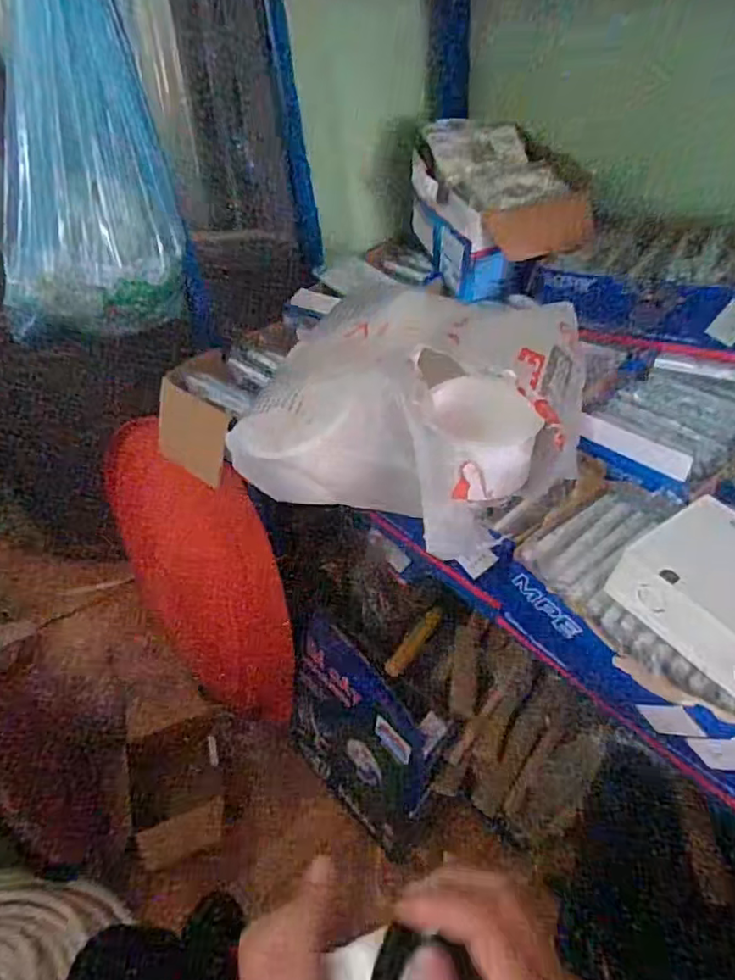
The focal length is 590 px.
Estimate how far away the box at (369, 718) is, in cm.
101.9
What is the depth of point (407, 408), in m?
0.482
